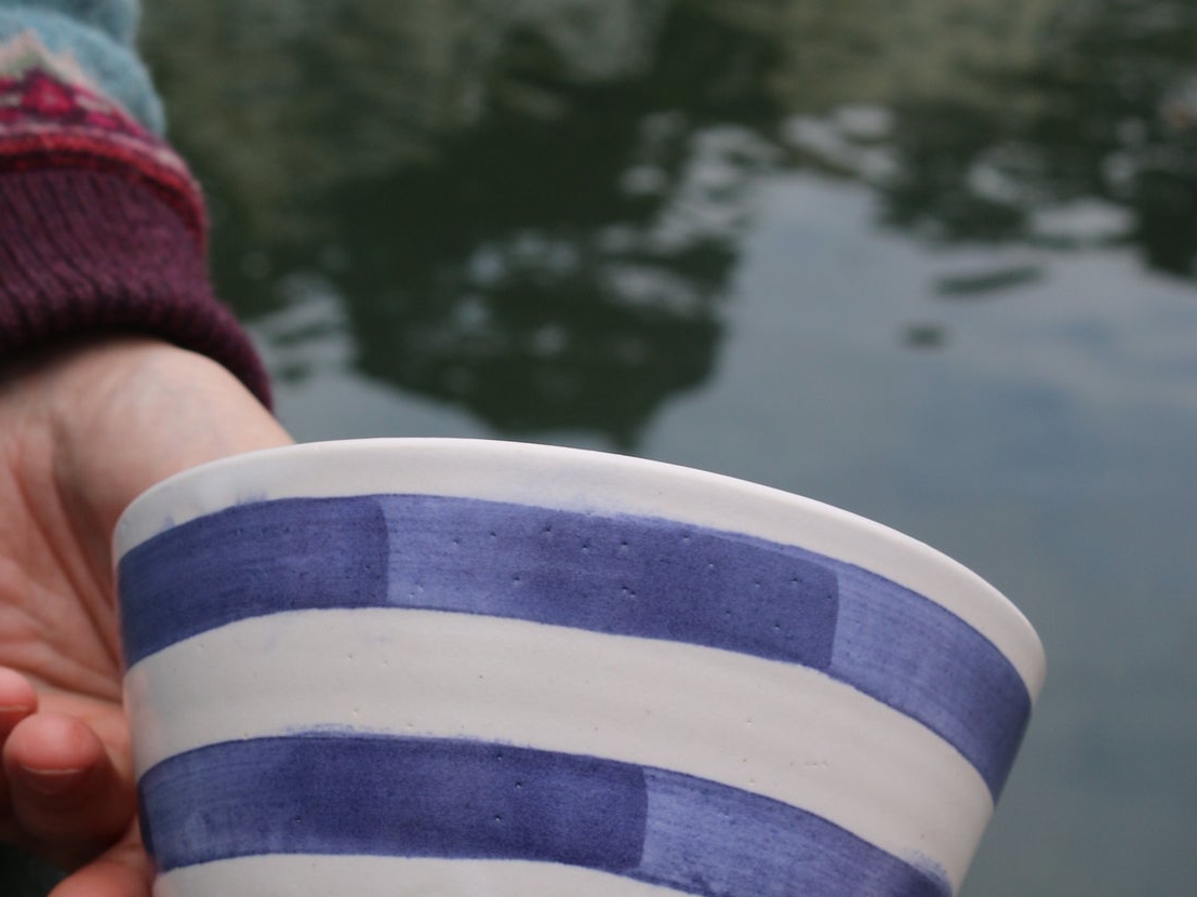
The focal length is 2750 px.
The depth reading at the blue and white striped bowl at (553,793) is 430mm.
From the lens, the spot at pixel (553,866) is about 432mm away.
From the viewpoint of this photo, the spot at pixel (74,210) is 620mm away.
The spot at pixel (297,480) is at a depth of 443mm.
